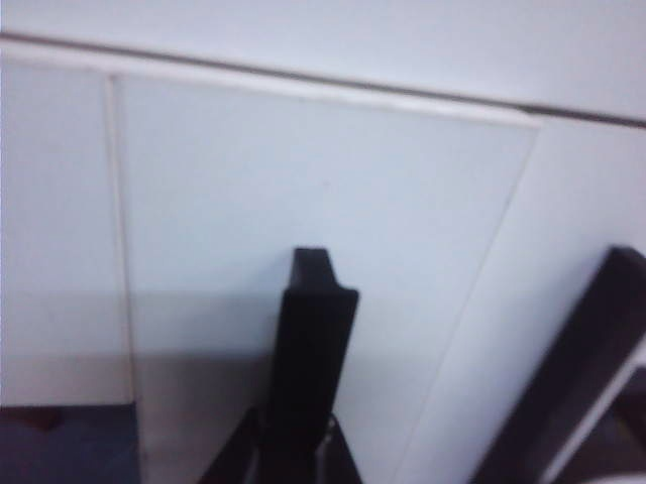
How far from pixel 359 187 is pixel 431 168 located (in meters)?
0.013

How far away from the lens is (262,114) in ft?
0.238

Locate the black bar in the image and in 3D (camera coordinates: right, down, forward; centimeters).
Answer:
(315, 343), at (-0.3, 1.7, 7.6)

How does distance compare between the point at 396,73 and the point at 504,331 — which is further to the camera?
the point at 504,331

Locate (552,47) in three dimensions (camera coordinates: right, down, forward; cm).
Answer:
(3.7, -3.3, 7.7)

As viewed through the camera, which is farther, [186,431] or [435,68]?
[186,431]

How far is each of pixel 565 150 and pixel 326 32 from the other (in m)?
0.048

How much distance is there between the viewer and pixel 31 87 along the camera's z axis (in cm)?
6.7

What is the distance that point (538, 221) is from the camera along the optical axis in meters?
0.092

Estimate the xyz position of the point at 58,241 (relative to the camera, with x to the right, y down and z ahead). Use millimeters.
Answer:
(-48, 0, 80)

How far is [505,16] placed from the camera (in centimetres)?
7.3

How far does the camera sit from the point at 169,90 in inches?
2.73

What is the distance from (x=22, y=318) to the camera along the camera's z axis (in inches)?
3.43

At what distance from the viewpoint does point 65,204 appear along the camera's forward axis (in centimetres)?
7.7

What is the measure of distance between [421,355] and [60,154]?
0.081 metres

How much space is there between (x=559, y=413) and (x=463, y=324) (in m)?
0.036

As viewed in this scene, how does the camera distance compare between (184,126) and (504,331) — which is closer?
(184,126)

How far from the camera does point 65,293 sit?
0.280 feet
